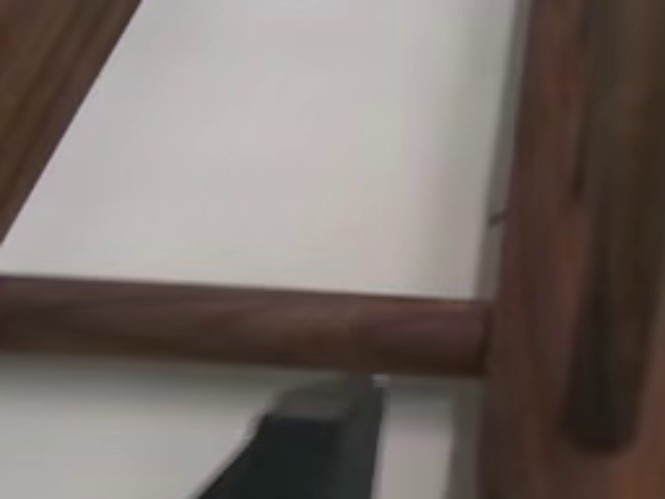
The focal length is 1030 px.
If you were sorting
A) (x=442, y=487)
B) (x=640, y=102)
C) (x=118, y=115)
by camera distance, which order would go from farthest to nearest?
(x=118, y=115) → (x=442, y=487) → (x=640, y=102)

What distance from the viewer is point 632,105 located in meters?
0.07

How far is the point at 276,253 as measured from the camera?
150mm

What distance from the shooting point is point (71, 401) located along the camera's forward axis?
0.13 metres

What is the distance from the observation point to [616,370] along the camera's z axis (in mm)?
90

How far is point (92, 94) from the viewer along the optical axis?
0.19 m

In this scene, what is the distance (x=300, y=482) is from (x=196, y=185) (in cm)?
9.4

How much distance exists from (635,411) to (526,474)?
0.039ft

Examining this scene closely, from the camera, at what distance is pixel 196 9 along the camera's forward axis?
0.21 meters

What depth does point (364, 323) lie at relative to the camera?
11.8 cm

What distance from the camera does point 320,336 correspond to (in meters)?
0.12

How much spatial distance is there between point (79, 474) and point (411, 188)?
64 millimetres

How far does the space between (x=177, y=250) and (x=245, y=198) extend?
0.046ft

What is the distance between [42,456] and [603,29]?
85 millimetres

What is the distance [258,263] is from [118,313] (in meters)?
0.03

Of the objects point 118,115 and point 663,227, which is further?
point 118,115

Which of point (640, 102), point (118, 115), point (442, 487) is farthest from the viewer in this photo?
point (118, 115)

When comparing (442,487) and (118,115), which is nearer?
(442,487)

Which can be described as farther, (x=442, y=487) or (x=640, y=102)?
(x=442, y=487)

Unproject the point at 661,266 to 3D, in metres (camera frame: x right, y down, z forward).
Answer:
(0.027, 0.001, 0.082)

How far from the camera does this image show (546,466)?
0.307 feet

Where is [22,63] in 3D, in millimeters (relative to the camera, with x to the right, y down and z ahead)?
(-45, -27, 164)

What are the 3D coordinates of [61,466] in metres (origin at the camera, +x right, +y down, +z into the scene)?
(-0.031, 0.026, 0.125)
